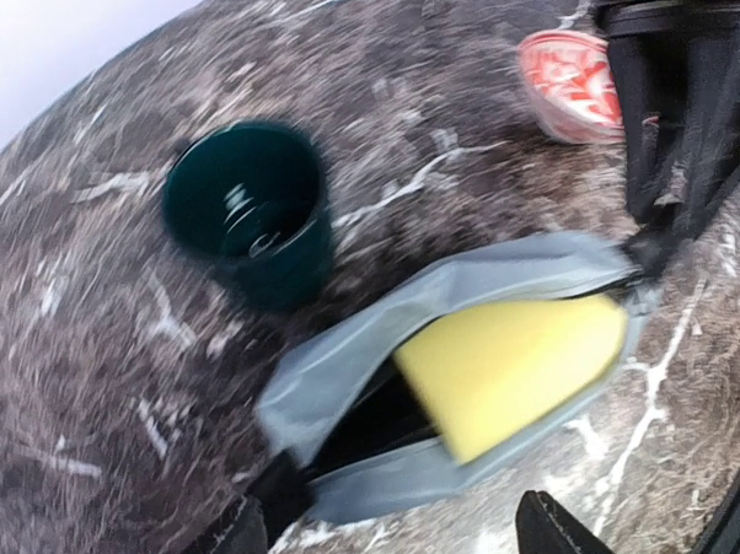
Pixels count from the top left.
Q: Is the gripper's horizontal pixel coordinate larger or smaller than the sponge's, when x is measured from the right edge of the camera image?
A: Larger.
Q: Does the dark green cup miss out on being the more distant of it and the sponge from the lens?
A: No.
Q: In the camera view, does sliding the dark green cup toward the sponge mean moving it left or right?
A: Right.
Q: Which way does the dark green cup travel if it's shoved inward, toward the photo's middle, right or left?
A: Right.
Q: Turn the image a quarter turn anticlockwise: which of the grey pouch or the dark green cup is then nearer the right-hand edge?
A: The grey pouch.
